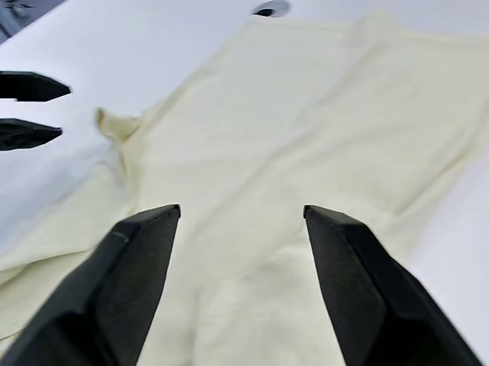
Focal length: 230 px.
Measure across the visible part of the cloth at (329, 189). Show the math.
True size ≈ 26.1 cm
Endpoints: (133, 193), (448, 188)
Apparent size = √((448 − 133)² + (193 − 188)²) = 315 px
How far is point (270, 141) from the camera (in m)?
0.225
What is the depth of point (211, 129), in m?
0.251
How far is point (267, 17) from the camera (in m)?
0.345
